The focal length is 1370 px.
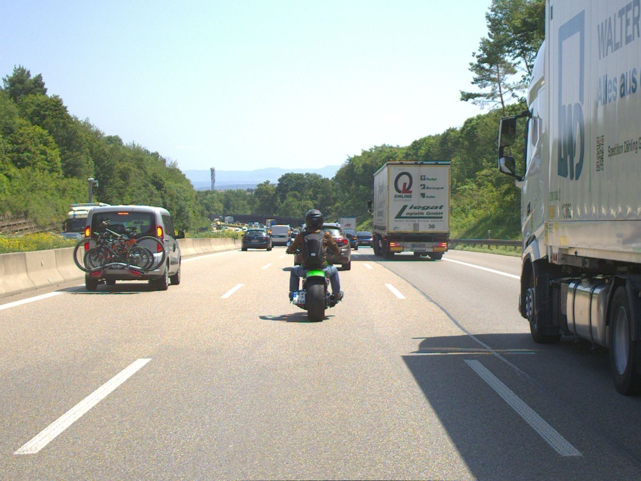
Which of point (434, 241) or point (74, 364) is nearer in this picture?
point (74, 364)

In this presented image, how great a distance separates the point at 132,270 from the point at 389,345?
1184cm

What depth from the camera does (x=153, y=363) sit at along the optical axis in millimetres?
14464

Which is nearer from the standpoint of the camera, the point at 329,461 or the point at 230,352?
the point at 329,461

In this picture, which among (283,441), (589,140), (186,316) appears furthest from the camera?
(186,316)

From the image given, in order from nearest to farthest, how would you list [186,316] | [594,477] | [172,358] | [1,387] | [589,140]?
[594,477] < [1,387] < [589,140] < [172,358] < [186,316]

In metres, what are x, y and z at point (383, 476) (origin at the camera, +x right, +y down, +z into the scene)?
(0.38, 1.40, 8.18)

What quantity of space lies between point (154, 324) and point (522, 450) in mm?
11191

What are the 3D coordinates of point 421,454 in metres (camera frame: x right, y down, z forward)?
(0.67, 1.40, 9.07)

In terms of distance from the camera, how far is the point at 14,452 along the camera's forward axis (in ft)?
29.5

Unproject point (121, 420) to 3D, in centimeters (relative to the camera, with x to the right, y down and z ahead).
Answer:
(-150, 135, 1035)

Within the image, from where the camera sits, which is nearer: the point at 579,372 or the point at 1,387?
the point at 1,387

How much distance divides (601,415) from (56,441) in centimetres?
428

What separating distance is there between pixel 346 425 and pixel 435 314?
1209cm

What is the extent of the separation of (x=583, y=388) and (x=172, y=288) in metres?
17.4

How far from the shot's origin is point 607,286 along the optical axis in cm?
1287

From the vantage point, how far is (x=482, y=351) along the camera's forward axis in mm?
15755

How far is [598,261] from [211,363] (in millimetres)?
4175

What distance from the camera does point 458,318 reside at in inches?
820

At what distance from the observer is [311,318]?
20727 millimetres

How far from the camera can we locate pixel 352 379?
13116 millimetres

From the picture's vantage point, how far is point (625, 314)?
1200 centimetres

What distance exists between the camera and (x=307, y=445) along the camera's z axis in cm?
924
